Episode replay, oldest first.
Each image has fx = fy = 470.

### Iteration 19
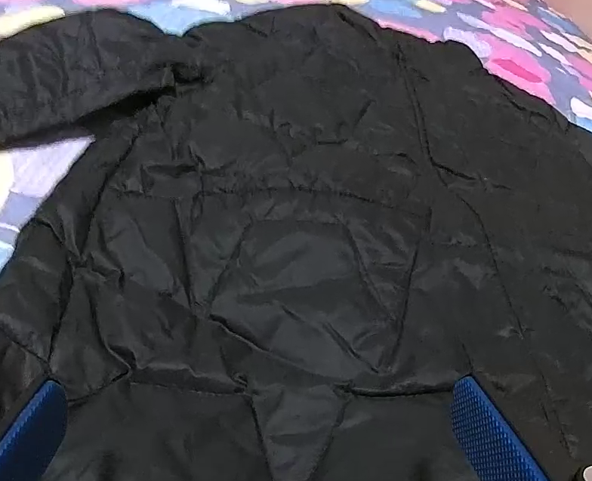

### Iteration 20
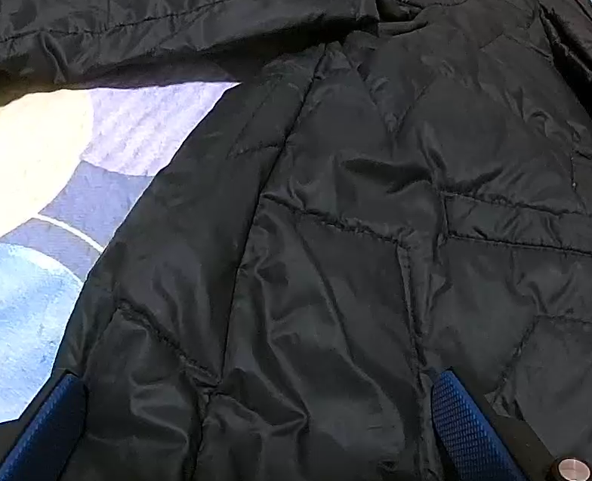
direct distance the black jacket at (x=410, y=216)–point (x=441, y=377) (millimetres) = 50
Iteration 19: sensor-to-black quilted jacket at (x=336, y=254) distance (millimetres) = 231
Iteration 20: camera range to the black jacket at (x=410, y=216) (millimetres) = 134
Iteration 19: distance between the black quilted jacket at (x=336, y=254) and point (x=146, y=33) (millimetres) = 260
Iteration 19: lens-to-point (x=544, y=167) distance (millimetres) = 389
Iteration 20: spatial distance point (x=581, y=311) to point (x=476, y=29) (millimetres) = 176
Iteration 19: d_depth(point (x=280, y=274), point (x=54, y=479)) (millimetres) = 96
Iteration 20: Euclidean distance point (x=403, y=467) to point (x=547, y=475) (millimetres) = 34
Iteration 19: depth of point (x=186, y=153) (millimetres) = 271
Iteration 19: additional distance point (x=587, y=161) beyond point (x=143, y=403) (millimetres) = 264
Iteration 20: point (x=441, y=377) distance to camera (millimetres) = 103
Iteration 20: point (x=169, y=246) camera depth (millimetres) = 112
